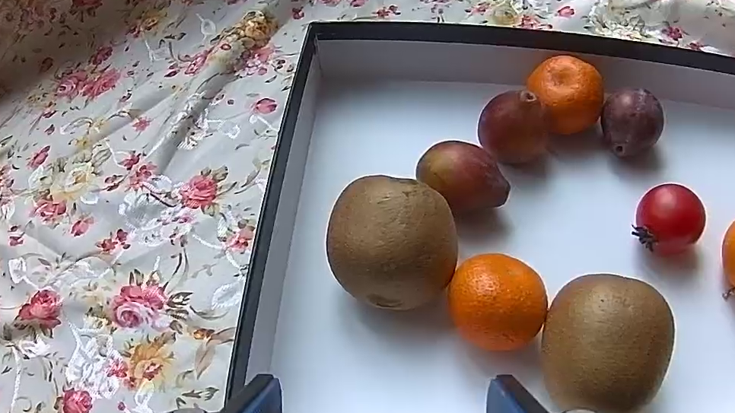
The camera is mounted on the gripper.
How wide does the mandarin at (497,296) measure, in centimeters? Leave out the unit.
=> 3.8
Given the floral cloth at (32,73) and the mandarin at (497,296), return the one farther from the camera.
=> floral cloth
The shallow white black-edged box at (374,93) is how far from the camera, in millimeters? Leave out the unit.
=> 311
